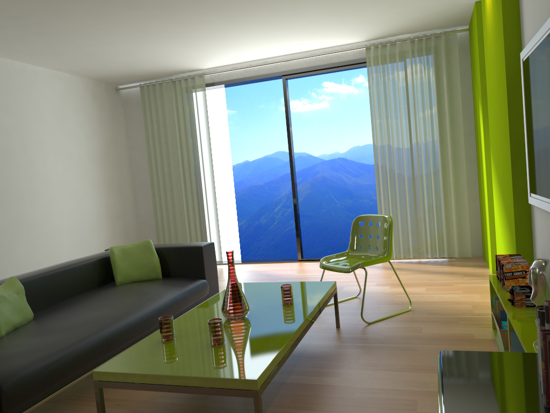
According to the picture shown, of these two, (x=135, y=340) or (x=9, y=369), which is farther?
(x=135, y=340)

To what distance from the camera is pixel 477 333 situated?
3.16 meters

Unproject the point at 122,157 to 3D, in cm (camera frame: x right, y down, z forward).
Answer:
(-217, -69, 677)

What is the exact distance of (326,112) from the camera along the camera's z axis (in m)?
12.1

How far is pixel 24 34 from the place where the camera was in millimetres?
4308

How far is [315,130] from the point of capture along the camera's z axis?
12.2m

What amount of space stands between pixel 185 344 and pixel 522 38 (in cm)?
274

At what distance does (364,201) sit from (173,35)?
8207mm

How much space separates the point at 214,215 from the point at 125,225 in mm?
1323

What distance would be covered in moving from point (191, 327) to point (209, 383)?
0.73 meters

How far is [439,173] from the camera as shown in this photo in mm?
5528

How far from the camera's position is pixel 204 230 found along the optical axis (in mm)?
6508

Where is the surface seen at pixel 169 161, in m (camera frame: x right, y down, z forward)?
(-1.47, -0.62, 6.62)

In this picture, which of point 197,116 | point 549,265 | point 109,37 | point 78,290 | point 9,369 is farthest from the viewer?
point 197,116

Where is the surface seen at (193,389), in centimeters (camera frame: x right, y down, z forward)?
(-35, 78, 202)

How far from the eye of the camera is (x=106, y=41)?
4738 millimetres

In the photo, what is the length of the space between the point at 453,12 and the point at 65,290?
4435mm

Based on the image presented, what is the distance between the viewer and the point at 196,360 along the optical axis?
2196 mm

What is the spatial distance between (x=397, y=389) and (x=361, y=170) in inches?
389

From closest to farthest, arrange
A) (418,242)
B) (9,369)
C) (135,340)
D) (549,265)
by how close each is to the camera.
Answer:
(549,265), (9,369), (135,340), (418,242)

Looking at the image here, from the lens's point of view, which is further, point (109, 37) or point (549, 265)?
point (109, 37)

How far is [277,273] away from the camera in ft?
18.5

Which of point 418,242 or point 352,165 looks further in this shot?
point 352,165
